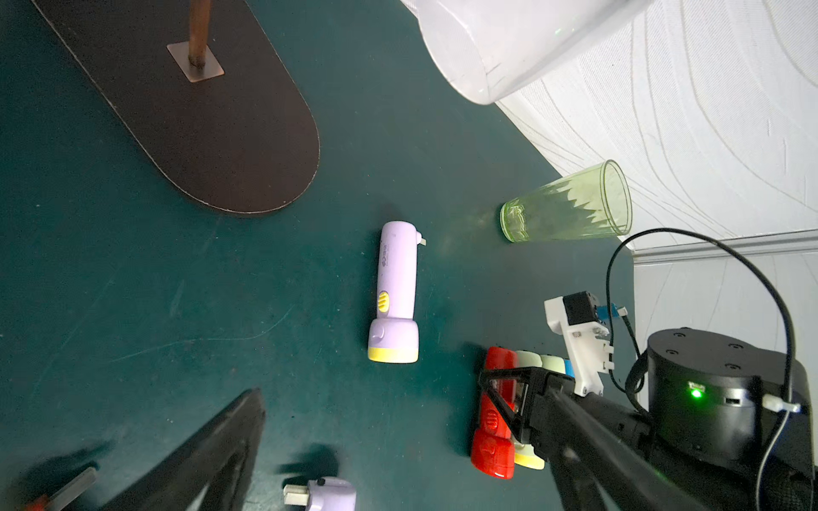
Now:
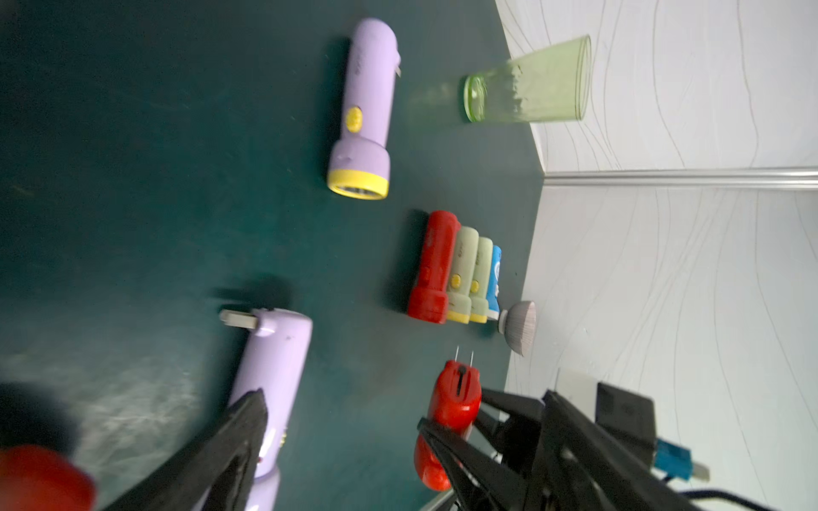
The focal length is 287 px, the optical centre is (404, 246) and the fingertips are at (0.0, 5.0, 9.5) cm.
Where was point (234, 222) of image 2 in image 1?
[294, 406]
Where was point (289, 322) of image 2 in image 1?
[334, 500]
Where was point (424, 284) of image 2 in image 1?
[484, 429]
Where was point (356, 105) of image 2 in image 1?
[384, 290]
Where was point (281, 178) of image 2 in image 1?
[331, 360]
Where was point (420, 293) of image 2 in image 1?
[481, 439]
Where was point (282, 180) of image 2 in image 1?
[331, 362]
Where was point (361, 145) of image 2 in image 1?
[389, 325]
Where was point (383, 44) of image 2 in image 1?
[402, 238]
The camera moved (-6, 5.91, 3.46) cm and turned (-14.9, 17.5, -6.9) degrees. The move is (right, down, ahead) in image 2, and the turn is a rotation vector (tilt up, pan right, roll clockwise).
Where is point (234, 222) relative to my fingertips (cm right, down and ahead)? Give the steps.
Match in image 1: (294, 406)
Lens distortion: small, but non-square pixels can throw off triangulation
Depth ≈ 17.3 cm
Right of the camera = (x - centre x) × depth / focal length = (234 - 404) × 17.3 / 287 = -10.2 cm
Down from the camera = (y - centre y) × depth / focal length = (222 - 246) × 17.3 / 287 = -1.4 cm
Offset = (right, down, depth) - fingertips = (-10.2, -1.4, 17.3) - (0.0, 5.0, 9.5) = (-10.2, -6.4, 7.8) cm
Between the fingers? no
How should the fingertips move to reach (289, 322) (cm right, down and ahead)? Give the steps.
Match in image 1: (334, 500)
Lens distortion: small, but non-square pixels can throw off triangulation
Depth ≈ 17.7 cm
Right of the camera ≈ -7.1 cm
Down from the camera ≈ 4.4 cm
Offset = (right, down, depth) - fingertips = (-7.1, 4.4, 17.7) - (0.0, 5.0, 9.5) = (-7.1, -0.6, 8.2) cm
Between the fingers? no
